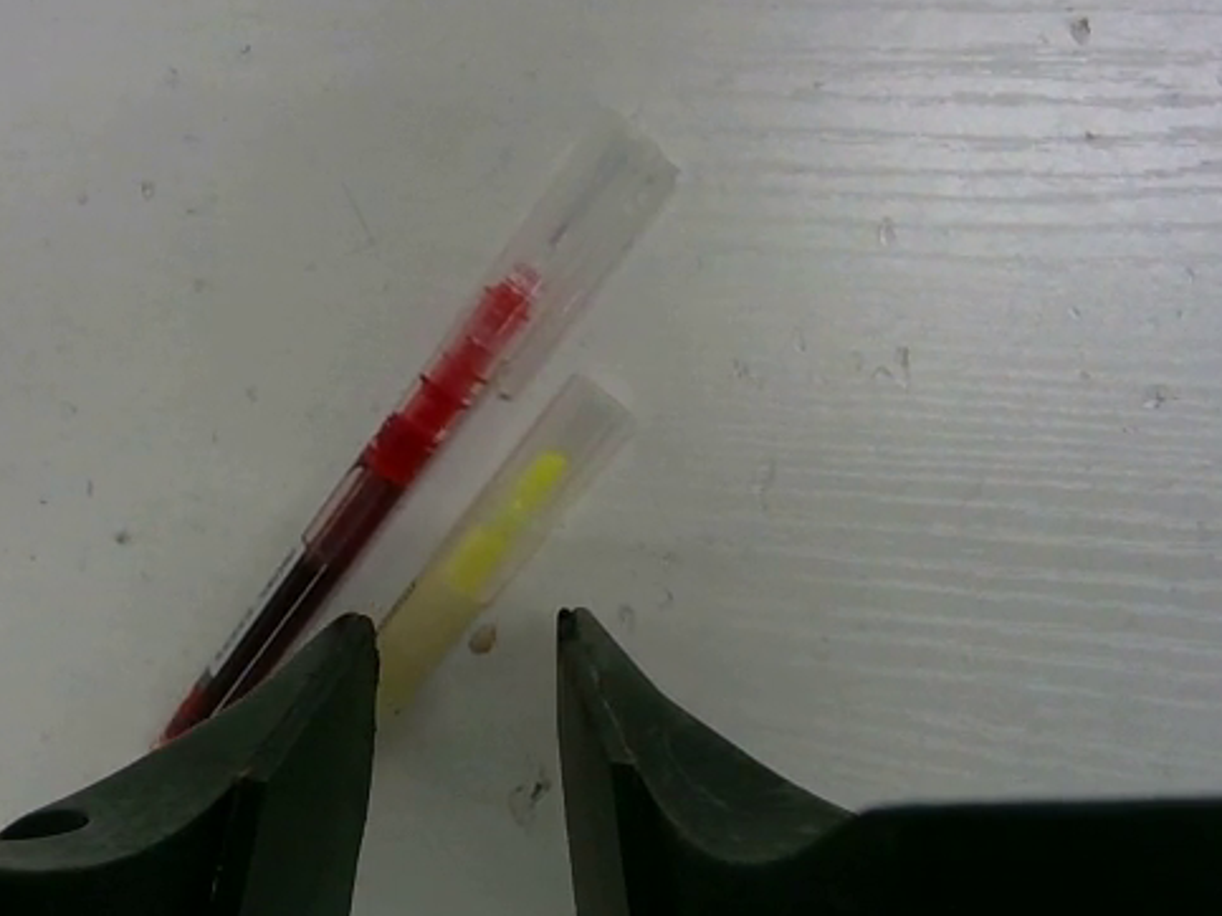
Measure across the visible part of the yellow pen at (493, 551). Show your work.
True size ≈ 1.2 cm
Edge pixels: (458, 523), (517, 571)
Size in the image = √((517 - 458)² + (571 - 523)²) = 76 px
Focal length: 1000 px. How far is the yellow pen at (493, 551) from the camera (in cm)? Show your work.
Depth = focal length × true size / size in the image = 1000 × 1.2 / 76 = 15.8 cm
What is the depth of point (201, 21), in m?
0.170
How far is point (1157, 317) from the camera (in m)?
0.139
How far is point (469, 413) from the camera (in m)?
0.162
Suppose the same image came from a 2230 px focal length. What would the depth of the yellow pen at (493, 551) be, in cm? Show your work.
Depth = focal length × true size / size in the image = 2230 × 1.2 / 76 = 35.2 cm
